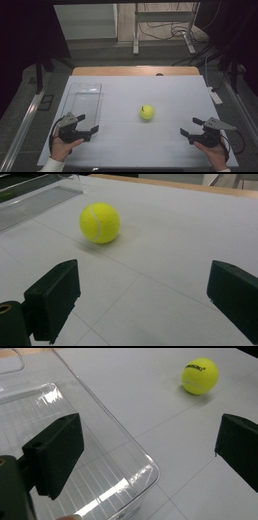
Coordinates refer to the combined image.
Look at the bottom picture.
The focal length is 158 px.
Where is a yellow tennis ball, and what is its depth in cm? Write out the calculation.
Location: (199, 376)
Endpoints: (187, 363), (212, 388)
Size in pixels = sqrt((212 - 187)^2 + (388 - 363)^2) = 35 px
Physical size ≈ 6.5 cm
Distance from the camera = focal length * physical size / size in pixels = 158 * 6.5 / 35 = 29.3 cm
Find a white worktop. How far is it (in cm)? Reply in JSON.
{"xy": [160, 402], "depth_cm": 28.9}
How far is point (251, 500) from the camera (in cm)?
19.6
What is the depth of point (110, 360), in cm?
35.8
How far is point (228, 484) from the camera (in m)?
0.205
